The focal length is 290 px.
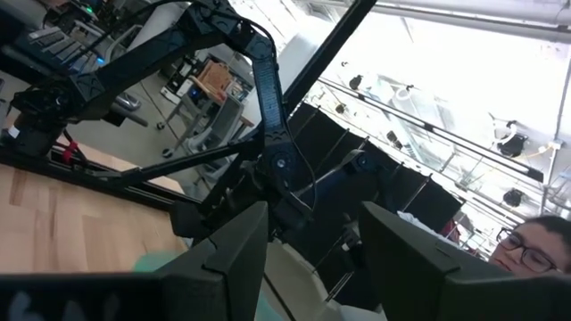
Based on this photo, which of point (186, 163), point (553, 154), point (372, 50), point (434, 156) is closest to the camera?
point (186, 163)

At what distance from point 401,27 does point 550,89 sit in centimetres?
180.3

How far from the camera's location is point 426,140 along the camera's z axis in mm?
4291

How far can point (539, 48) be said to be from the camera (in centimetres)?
259.5

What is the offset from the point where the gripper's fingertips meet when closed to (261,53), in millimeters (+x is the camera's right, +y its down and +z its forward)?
(-51, -191, 343)

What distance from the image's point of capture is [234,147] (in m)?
0.662

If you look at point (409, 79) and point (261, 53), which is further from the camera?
point (409, 79)

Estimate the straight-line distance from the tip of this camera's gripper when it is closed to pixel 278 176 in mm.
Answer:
362

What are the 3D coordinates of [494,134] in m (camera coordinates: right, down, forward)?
(2.683, -0.378, 3.716)

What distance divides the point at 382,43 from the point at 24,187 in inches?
182.87

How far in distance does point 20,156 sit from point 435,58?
13.802ft

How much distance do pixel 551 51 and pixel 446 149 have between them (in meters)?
1.804

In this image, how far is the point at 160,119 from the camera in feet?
14.001

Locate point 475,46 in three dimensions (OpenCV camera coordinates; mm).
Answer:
(2029, -1264, 3103)

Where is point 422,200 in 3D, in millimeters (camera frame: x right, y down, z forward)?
(1538, 423, 3295)

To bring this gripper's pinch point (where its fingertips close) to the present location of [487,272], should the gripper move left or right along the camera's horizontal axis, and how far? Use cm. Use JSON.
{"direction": "right", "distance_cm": 3.0}

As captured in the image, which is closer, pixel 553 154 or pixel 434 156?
pixel 553 154

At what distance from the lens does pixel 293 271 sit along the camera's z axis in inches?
135.37

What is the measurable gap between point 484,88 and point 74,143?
4.065 m

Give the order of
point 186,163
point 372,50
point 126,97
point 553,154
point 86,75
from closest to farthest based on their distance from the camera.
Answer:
1. point 86,75
2. point 186,163
3. point 126,97
4. point 553,154
5. point 372,50

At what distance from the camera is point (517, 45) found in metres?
2.720

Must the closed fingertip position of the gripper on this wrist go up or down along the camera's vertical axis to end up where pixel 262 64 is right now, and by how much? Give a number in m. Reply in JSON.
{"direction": "up", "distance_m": 0.174}

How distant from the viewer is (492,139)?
3.758 meters

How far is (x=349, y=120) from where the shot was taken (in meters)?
4.819

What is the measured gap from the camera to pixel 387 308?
0.273ft

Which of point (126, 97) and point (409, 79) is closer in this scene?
point (126, 97)

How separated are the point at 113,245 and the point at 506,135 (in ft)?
14.205
